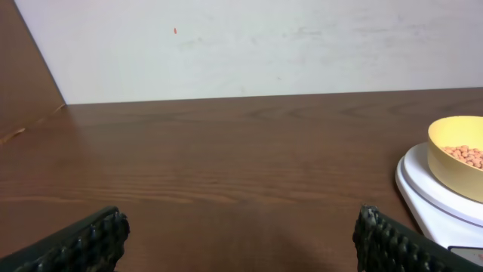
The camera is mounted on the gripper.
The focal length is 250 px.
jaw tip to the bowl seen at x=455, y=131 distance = 13.2 inches
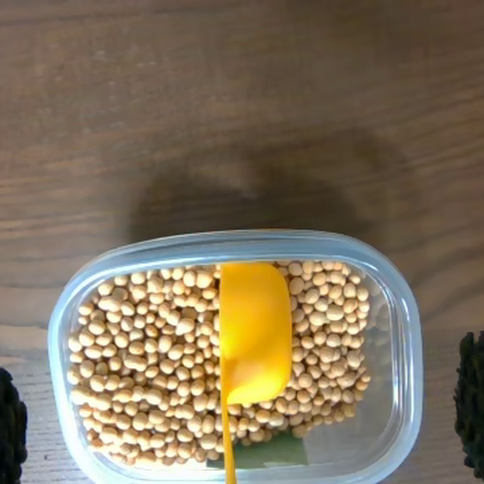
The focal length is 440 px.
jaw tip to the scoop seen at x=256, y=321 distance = 4.0 inches
